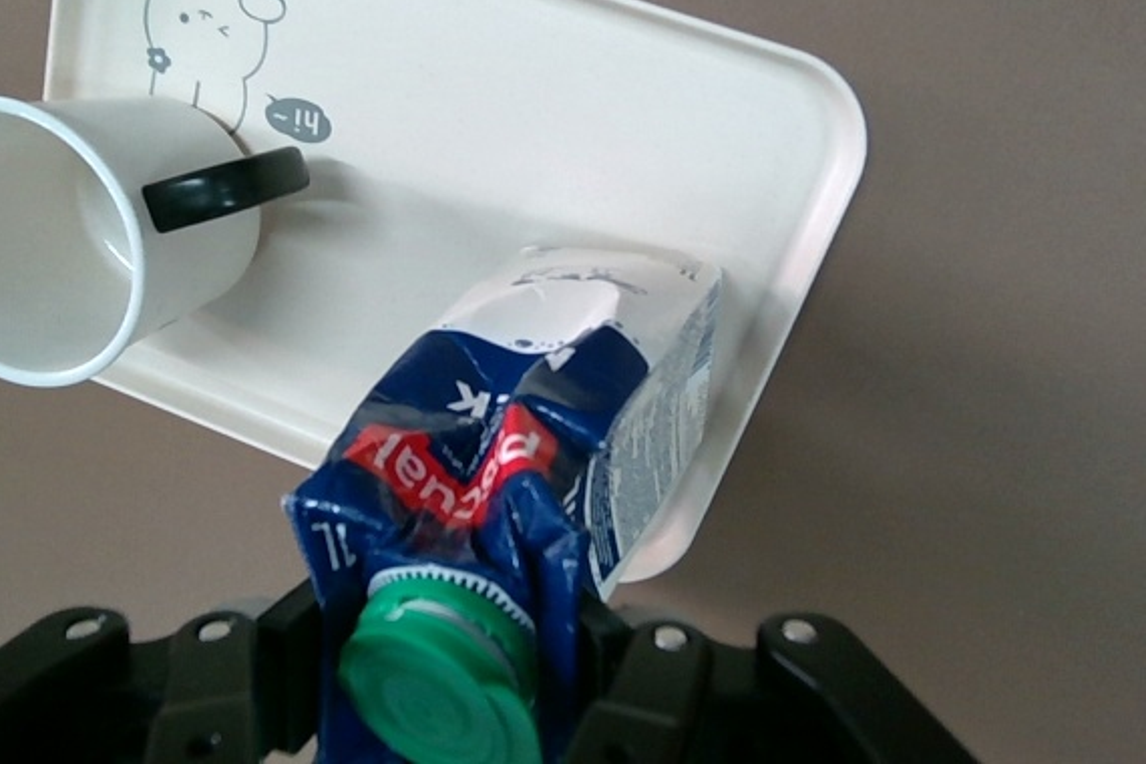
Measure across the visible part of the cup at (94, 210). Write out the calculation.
True size: about 9.0 cm
Endpoints: (93, 375), (96, 102)
Size in the image = sqrt((96 - 93)^2 + (375 - 102)^2) = 273 px
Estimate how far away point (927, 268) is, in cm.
27.5
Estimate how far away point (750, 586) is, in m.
0.323
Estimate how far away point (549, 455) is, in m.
0.141
